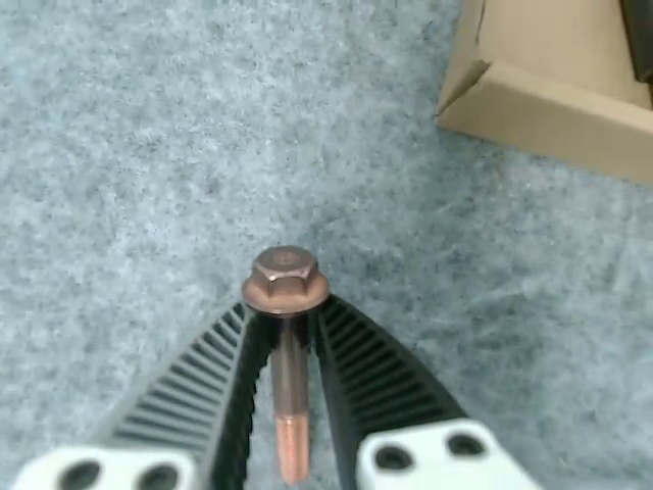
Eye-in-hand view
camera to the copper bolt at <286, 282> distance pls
11.4 centimeters
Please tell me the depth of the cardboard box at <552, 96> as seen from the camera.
13.6 centimeters
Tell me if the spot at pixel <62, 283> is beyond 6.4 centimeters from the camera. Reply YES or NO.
YES
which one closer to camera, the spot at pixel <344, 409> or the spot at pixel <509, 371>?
the spot at pixel <344, 409>
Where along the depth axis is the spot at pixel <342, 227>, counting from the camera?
16.2 centimeters
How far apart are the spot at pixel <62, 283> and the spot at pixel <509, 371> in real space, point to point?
15.3 centimeters
